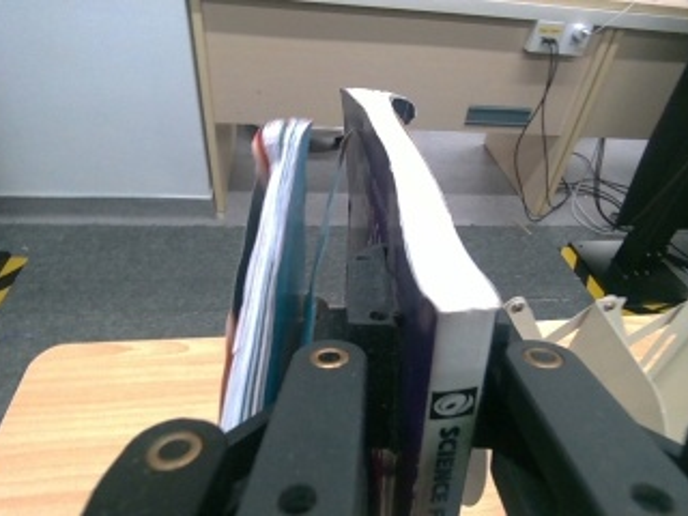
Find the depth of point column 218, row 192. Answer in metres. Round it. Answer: 1.6 m.
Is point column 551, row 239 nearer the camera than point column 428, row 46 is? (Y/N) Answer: N.
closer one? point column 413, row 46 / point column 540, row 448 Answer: Point column 540, row 448.
